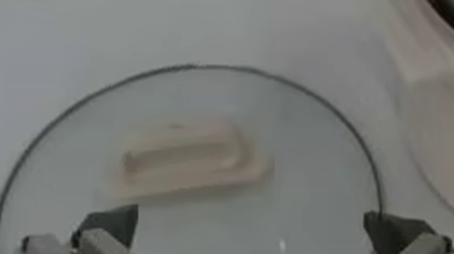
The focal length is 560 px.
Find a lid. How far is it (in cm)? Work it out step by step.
Position in the image: (263, 173)
Edge pixels: (9, 182), (372, 161)
Apparent size = √((372 − 9)² + (182 − 161)²) = 364 px
True size ≈ 28.0 cm
Distance from the camera = focal length × true size ÷ apparent size = 560 × 28.0 ÷ 364 = 43.1 cm
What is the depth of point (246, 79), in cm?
50.5
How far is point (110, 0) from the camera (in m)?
0.610
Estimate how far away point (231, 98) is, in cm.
48.9
